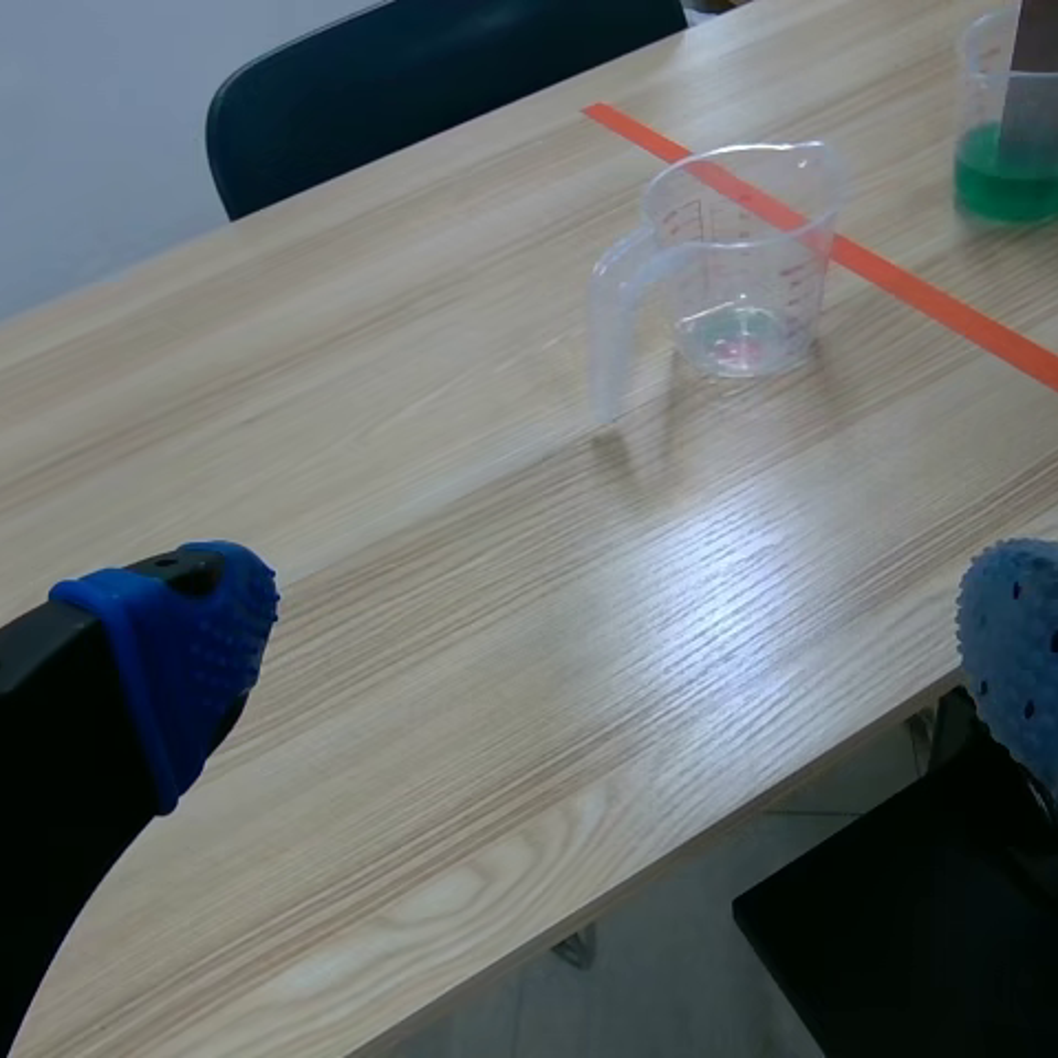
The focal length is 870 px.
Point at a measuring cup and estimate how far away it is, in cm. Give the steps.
Position in the image: (741, 281)
Edges: (681, 162), (743, 376)
Span in pixels = √((743 − 681)² + (376 − 162)²) = 223 px
Actual span ≈ 11.0 cm
Depth = focal length × actual span / span in pixels = 870 × 11.0 / 223 = 42.9 cm
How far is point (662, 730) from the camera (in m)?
0.325
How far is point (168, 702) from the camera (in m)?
0.090
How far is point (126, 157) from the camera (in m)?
0.902
